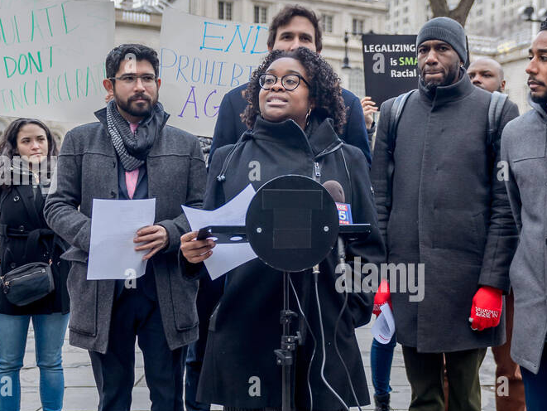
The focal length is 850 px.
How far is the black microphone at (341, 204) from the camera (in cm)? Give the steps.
Opposite edges: (329, 180), (343, 272)
Physical size across the view: about 32.8 cm
Size in pixels = sqrt((343 - 329)^2 + (272 - 180)^2) = 93 px
Depth = focal length * physical size / size in pixels = 850 * 32.8 / 93 = 299.8 cm
